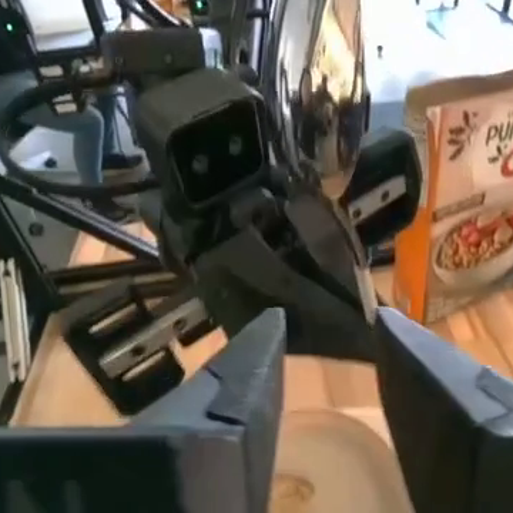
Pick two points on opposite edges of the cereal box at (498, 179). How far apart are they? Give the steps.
Real span ≈ 26.7 cm
Endpoints: (491, 292), (506, 71)
Apparent span = √((506 - 491)² + (292 - 71)²) = 222 px
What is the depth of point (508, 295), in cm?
62.5
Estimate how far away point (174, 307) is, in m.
0.200
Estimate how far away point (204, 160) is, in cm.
19.6
